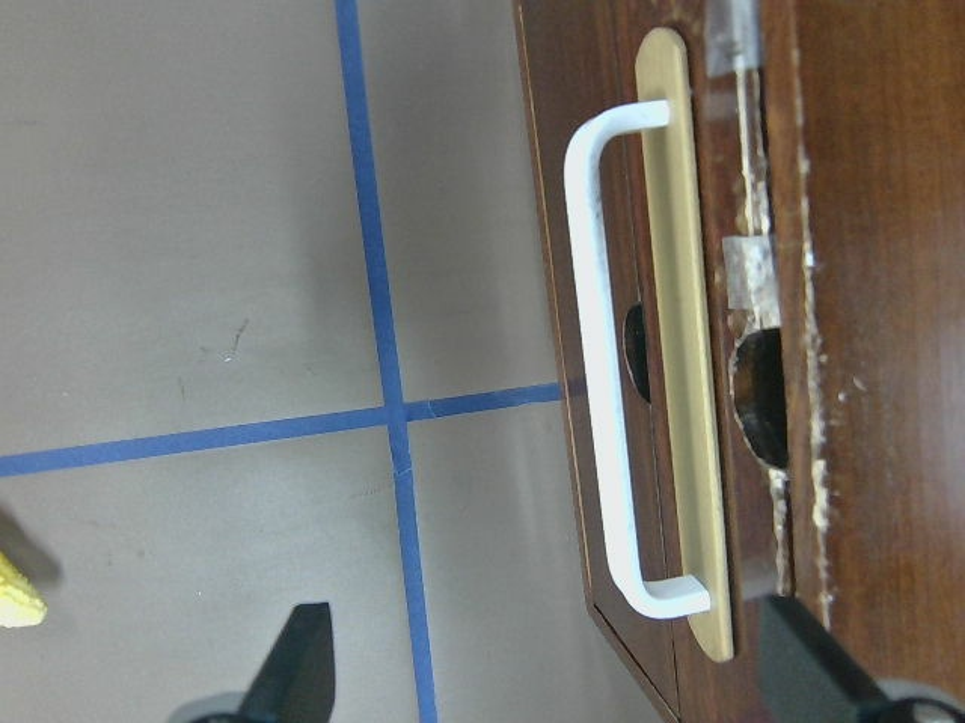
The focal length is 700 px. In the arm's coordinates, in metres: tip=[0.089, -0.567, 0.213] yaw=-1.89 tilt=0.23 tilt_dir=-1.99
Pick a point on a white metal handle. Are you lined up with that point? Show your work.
White metal handle: at (682, 595)
Going straight down, the gripper lands at: (420, 421)
Error right in the picture ≈ 0.064 m
Error up in the picture ≈ -0.029 m
Picture right, in the arm's axes = (cos(yaw), sin(yaw)) = (cos(-1.89), sin(-1.89)) = (-0.314, -0.949)
Picture up, in the arm's axes = (-sin(yaw), cos(yaw)) = (0.949, -0.314)
Move = error right * picture right + error up * picture up = 0.064 * (-0.314, -0.949) + (-0.029) * (0.949, -0.314) = (-0.048, -0.052) m
New position = tip + move = (0.089, -0.567) + (-0.048, -0.052) = (0.041, -0.619) m
Distance to move = sqrt((-0.048)^2 + (-0.052)^2) = 0.071 m
Lined up (within 0.02 m)? 0.071 >= 0.02, so no
